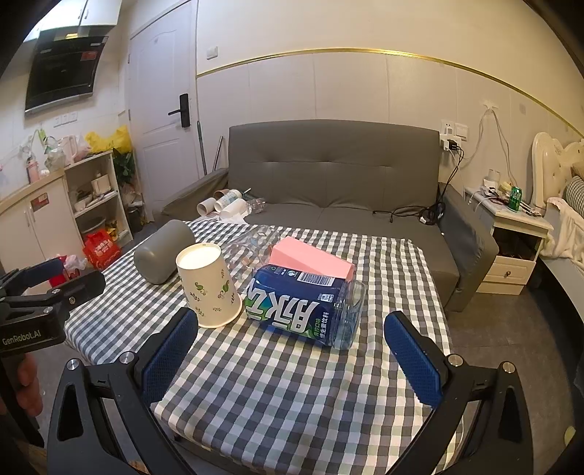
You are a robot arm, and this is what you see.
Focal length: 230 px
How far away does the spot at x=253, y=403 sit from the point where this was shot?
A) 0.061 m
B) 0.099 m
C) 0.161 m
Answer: C) 0.161 m
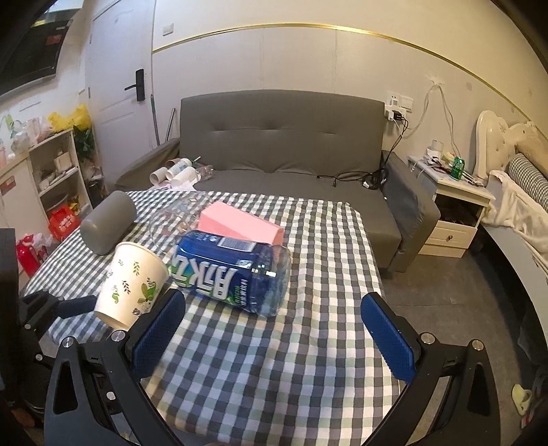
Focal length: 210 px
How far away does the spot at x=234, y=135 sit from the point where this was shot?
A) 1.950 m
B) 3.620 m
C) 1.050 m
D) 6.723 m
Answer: C) 1.050 m
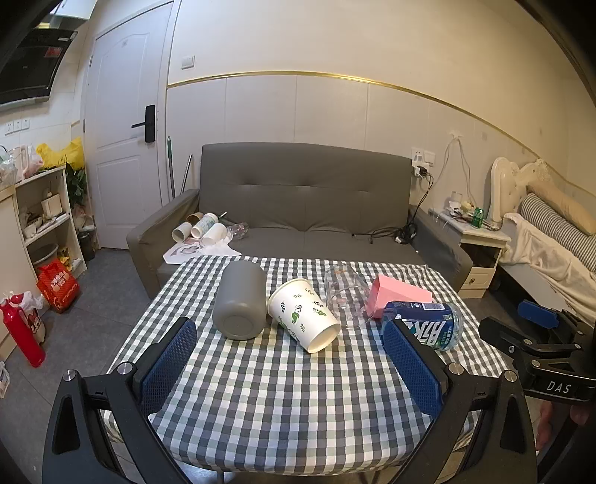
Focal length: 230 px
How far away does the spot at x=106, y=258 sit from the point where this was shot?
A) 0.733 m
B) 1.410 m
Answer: B) 1.410 m
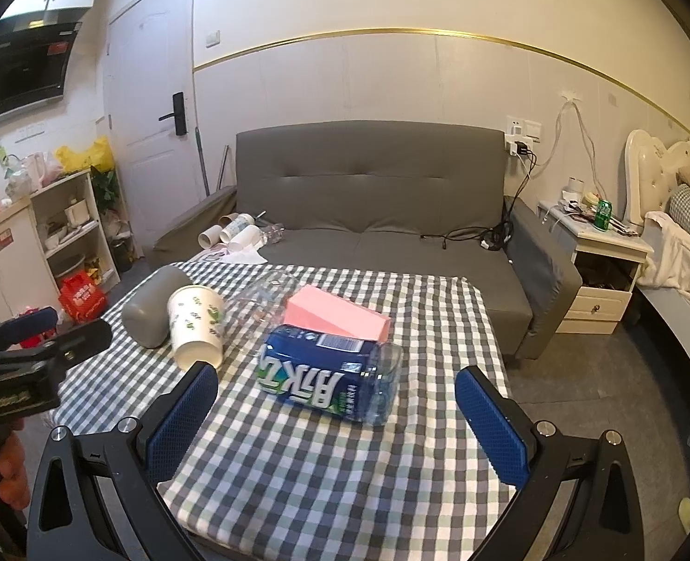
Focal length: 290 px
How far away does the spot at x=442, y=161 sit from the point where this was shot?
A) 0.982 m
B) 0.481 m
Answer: A) 0.982 m
